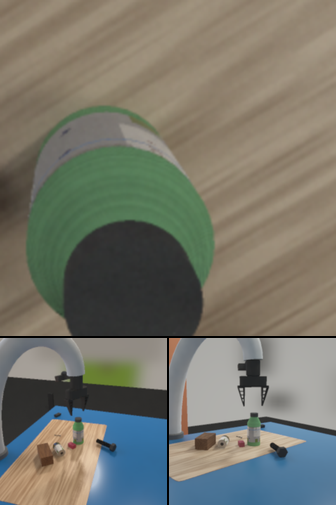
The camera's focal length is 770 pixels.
**What distance separates the bottle near (118, 237) from the spot at pixel (101, 2) in millimeters? A rough figure will do. Say it as you would aloud.**
One hundred twenty-seven millimetres.

**What is the depth value of the bottle near (118, 237) in millimeters? A rough figure will do. Say it as you would aloud.**
One hundred sixty-two millimetres.

**Quick sanity check: the spot at pixel (101, 2) more than 520 millimetres out from the camera? Reply YES or NO.**
NO.

**I want the one farther from the camera, the spot at pixel (232, 6) or the spot at pixel (155, 199).**
The spot at pixel (232, 6).

**distance the spot at pixel (232, 6) and the spot at pixel (155, 199)
Use millimeters. A rough figure will do. Say it as you would aloud.**
One hundred twelve millimetres.

**Estimate the distance that separates the spot at pixel (236, 278) and the spot at pixel (2, 98). Use millimeters. A rough figure will do. Say it as you would aloud.**
One hundred eleven millimetres.

**Range to the spot at pixel (2, 98) in millimeters? A rough figure will do. Say it as you would aloud.**
Two hundred sixty-eight millimetres.

